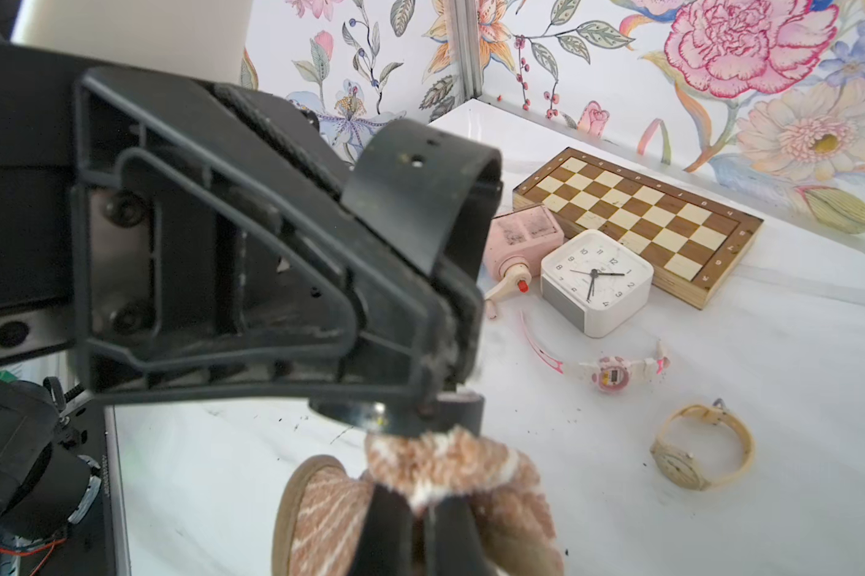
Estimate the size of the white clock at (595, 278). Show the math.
Real span: about 9.6 cm
Endpoints: (564, 315), (623, 246)
Span in the image = sqrt((623 - 564)^2 + (315 - 246)^2) = 91 px
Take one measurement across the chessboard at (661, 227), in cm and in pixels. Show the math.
Real span: about 24.2 cm
Endpoints: (543, 166), (734, 266)
Span in the image = sqrt((734 - 543)^2 + (266 - 166)^2) = 216 px
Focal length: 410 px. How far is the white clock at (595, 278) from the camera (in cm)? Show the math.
Distance = focal length * real span / span in the image = 410 * 9.6 / 91 = 43.3 cm
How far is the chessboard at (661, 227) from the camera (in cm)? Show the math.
Distance = focal length * real span / span in the image = 410 * 24.2 / 216 = 45.9 cm
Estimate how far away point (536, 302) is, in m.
0.455
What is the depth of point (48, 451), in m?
0.355
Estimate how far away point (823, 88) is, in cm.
43.3
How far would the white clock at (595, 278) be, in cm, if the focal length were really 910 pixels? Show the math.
Distance = focal length * real span / span in the image = 910 * 9.6 / 91 = 96.0 cm
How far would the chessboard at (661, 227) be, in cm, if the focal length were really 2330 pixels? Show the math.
Distance = focal length * real span / span in the image = 2330 * 24.2 / 216 = 261.0 cm
